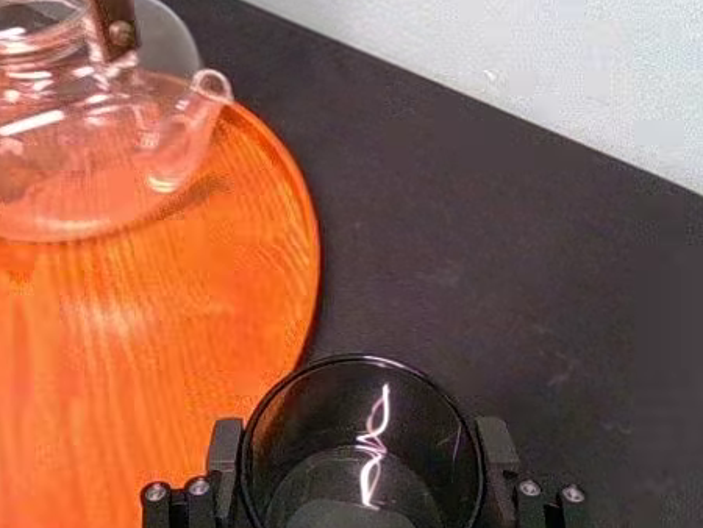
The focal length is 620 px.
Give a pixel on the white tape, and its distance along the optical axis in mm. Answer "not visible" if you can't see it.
not visible
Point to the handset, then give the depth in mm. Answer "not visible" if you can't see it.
not visible
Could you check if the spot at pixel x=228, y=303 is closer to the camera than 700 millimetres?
yes
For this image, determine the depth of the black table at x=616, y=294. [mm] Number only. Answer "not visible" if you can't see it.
285
